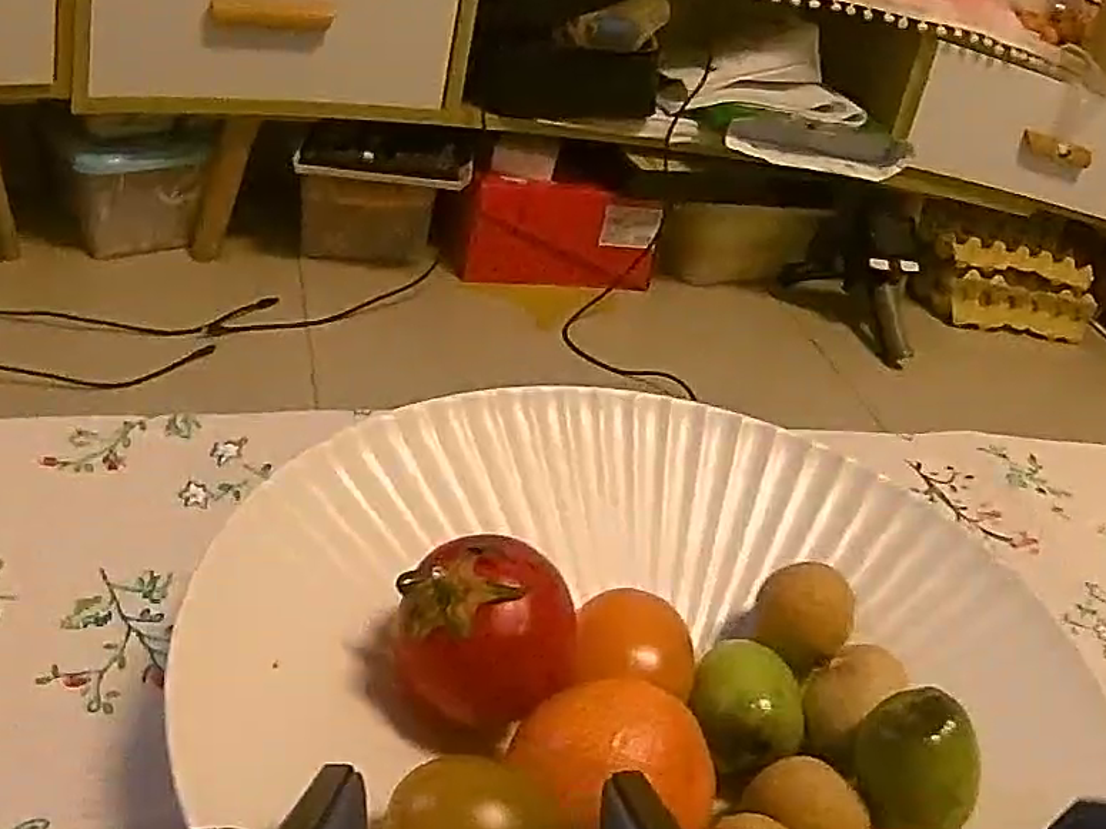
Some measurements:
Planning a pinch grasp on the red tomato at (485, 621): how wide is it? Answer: Maybe 4 centimeters.
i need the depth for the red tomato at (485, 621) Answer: About 20 centimeters from the camera.
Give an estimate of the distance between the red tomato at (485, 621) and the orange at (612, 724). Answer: About 3 centimeters.
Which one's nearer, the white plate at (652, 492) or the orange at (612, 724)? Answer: It's the orange.
